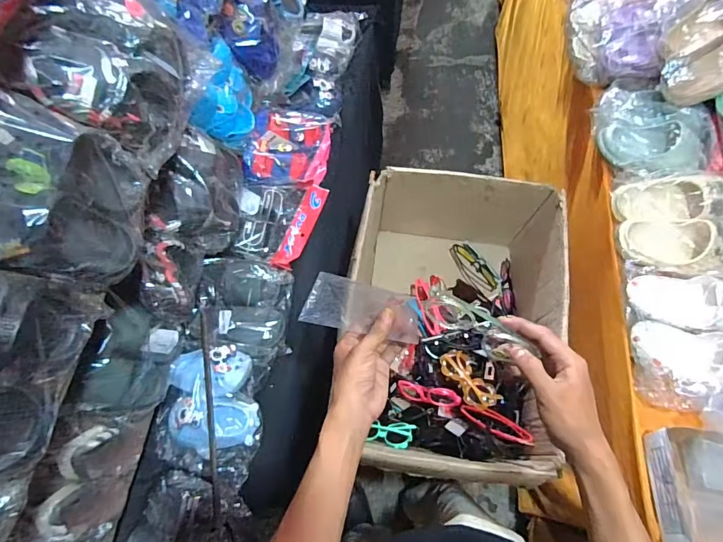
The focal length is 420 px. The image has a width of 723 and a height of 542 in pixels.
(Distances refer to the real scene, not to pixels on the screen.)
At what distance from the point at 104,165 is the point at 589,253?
881 mm

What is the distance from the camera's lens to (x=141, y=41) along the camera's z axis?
0.484m

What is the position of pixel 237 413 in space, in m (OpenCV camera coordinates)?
(-0.204, 0.235, 0.691)

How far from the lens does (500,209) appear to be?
0.882 m

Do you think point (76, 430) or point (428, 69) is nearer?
point (76, 430)

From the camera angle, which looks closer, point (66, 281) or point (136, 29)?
point (66, 281)

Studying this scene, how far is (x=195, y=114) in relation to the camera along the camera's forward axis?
0.702 meters

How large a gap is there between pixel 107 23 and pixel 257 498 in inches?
27.25

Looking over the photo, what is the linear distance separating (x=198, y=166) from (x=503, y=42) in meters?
1.575

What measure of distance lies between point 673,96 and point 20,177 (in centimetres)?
106.0

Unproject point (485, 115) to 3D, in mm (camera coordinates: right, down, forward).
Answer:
(529, -668, 1791)

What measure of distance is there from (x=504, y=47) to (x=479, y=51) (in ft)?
0.709

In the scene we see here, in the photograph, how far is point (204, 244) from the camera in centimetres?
75.6

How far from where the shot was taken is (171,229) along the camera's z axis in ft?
2.170

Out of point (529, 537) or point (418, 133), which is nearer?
point (529, 537)

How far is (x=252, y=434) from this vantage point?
0.692 meters

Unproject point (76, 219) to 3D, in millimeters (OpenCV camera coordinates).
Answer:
(-287, -52, 422)

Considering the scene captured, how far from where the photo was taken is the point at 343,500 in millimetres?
409

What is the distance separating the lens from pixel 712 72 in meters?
0.805

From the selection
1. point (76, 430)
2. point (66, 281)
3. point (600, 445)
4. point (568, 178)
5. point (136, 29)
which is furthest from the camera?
point (568, 178)

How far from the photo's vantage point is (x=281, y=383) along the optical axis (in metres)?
0.748

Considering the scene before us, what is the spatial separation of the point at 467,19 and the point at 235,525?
2.229 m

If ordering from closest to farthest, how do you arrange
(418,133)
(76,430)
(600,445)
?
1. (600,445)
2. (76,430)
3. (418,133)
